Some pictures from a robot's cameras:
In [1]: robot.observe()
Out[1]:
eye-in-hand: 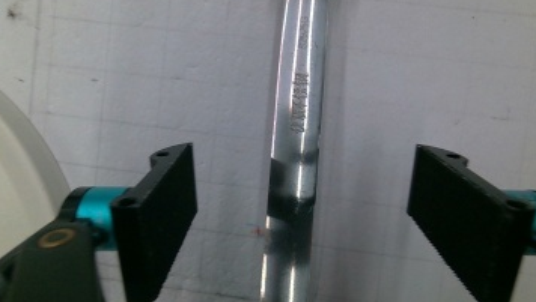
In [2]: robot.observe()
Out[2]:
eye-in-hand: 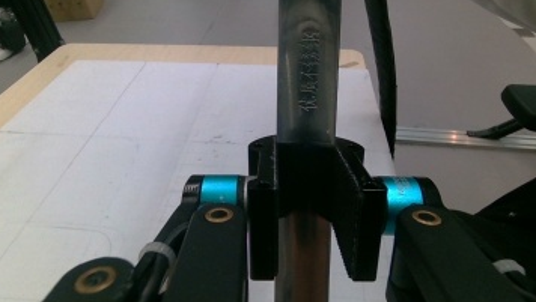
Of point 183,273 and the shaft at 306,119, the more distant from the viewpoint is the shaft at 306,119.
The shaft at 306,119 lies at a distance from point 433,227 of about 4.6 cm.
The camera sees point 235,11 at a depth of 237.0 cm.
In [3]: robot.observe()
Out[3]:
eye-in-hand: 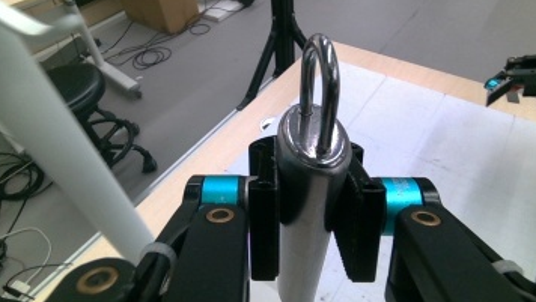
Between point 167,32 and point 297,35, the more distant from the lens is point 167,32.
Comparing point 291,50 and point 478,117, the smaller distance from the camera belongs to point 478,117.
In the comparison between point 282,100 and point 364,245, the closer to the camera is point 364,245.
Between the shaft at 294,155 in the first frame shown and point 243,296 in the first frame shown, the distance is 6.4 cm.
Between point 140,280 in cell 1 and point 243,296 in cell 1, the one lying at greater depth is point 243,296 in cell 1.
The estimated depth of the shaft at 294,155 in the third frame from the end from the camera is 12.1 cm.
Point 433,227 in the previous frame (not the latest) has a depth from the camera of 6.6 cm.
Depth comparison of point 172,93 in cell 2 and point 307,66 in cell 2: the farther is point 172,93 in cell 2.
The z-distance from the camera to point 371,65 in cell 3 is 77.2 cm.
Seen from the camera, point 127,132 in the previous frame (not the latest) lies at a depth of 42.4 cm.
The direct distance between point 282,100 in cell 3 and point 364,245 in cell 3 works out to 63.7 cm.
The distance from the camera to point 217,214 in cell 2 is 7.2 cm.
